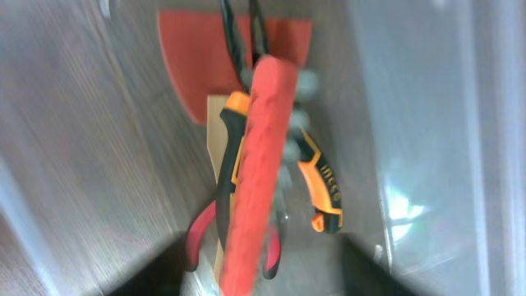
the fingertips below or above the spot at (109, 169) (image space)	Below
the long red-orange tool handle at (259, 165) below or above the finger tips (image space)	Above
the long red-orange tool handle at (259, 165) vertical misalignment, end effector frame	Up 0.006 meters
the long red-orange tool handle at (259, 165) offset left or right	Left 0.001 meters
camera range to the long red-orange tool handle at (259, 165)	0.136 meters
